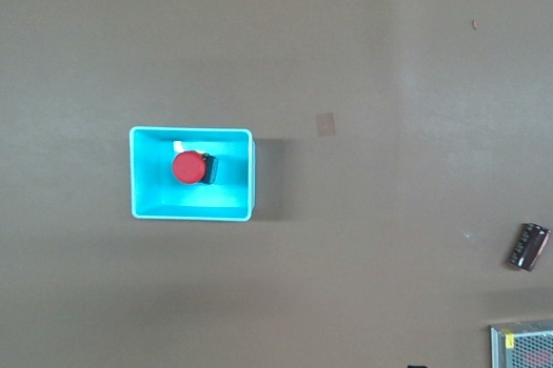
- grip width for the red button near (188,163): 39 millimeters
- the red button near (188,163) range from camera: 469 millimeters
